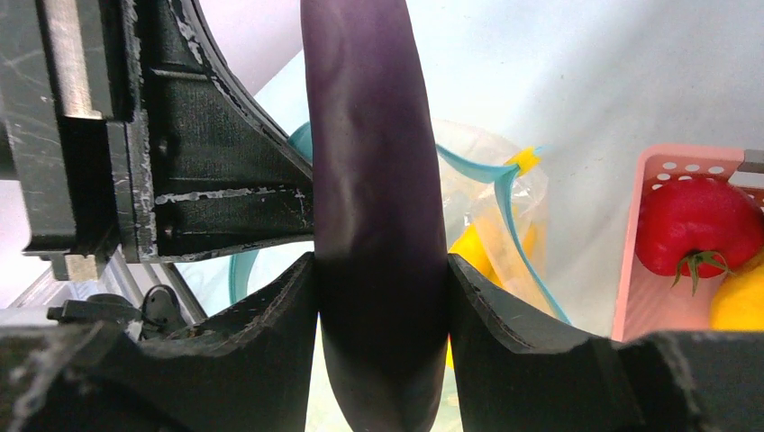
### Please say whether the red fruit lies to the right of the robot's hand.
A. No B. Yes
B

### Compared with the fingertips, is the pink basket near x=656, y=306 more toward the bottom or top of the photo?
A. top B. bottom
B

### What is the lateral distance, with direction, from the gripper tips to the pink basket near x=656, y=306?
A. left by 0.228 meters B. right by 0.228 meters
B

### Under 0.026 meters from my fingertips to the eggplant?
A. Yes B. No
B

